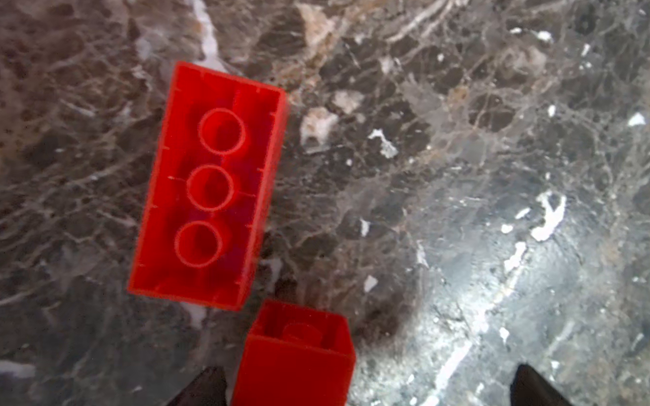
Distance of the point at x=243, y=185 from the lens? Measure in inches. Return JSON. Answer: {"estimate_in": 4.2}
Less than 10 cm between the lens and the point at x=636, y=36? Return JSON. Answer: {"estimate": false}
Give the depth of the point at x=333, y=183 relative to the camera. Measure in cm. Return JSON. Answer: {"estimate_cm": 12.6}
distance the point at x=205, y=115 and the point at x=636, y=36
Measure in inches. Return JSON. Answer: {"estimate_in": 6.9}
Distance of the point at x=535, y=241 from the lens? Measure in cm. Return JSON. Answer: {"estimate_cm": 12.8}
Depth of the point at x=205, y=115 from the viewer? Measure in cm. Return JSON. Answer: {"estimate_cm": 10.1}
